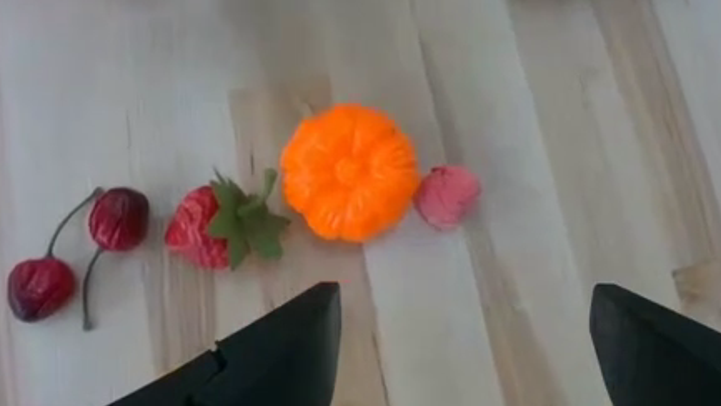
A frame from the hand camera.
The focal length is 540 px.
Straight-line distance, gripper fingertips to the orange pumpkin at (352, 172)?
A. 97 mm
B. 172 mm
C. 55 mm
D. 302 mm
A
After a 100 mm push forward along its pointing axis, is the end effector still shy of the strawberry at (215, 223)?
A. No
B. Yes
A
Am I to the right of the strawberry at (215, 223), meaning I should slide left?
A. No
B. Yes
B
